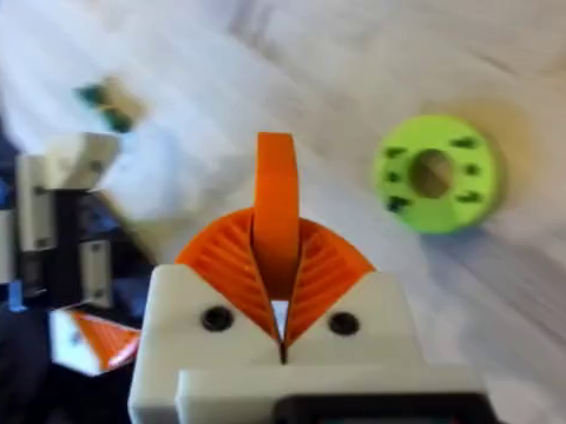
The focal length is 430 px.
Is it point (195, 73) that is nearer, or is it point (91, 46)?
point (195, 73)

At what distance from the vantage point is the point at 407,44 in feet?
1.138

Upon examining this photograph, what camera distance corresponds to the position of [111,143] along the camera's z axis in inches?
12.45

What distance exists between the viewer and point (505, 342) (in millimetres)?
310

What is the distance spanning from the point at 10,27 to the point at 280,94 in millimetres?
625

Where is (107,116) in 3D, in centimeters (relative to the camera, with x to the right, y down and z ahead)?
(-22.3, -12.3, 54.3)

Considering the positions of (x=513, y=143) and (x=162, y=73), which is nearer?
(x=513, y=143)

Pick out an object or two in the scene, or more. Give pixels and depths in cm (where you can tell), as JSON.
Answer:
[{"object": "green plastic ring", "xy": [434, 172]}, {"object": "wooden counter", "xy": [552, 296], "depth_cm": 29.3}]

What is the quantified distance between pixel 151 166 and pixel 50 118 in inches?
10.66

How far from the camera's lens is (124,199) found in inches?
22.45

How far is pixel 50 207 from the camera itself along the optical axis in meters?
0.325

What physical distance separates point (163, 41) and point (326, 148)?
0.266 m

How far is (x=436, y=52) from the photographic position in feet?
1.095

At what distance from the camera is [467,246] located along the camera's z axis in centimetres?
32.4

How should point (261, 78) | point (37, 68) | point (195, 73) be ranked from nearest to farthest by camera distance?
1. point (261, 78)
2. point (195, 73)
3. point (37, 68)

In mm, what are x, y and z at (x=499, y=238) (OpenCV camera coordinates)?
(154, 19, 311)

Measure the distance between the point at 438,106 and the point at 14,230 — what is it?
33.7cm

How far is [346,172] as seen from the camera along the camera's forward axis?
0.380 m
